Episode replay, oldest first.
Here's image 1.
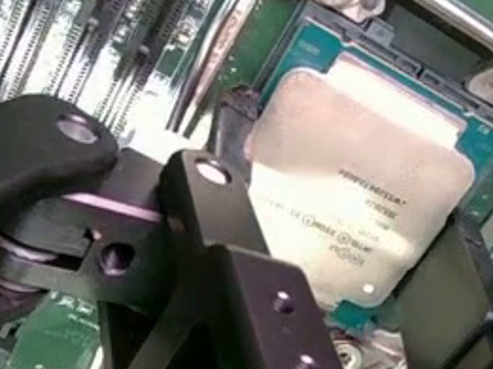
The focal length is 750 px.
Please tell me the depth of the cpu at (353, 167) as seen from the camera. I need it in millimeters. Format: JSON {"estimate_mm": 145}
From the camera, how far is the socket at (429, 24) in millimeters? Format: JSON {"estimate_mm": 141}
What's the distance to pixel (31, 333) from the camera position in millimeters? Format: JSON {"estimate_mm": 173}
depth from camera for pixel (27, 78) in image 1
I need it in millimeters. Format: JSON {"estimate_mm": 146}
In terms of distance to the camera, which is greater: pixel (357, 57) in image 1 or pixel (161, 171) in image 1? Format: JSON {"estimate": "pixel (357, 57) in image 1"}
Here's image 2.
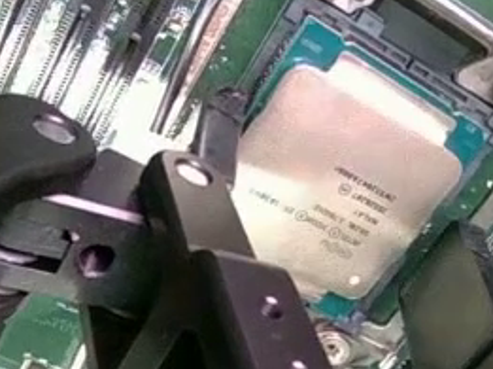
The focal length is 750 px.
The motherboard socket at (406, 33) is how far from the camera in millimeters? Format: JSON {"estimate_mm": 144}
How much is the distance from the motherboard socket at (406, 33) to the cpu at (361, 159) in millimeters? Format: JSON {"estimate_mm": 26}
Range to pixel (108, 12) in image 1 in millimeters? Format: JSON {"estimate_mm": 141}
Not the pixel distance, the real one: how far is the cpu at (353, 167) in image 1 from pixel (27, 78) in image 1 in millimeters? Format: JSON {"estimate_mm": 65}
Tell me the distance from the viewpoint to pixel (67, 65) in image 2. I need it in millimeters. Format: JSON {"estimate_mm": 147}
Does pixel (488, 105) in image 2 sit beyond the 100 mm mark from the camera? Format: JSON {"estimate": true}
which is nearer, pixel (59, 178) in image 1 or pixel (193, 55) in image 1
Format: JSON {"estimate": "pixel (59, 178) in image 1"}
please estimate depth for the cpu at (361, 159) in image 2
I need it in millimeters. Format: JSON {"estimate_mm": 152}
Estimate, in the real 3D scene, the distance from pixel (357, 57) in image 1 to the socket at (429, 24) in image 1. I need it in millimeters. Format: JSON {"estimate_mm": 15}
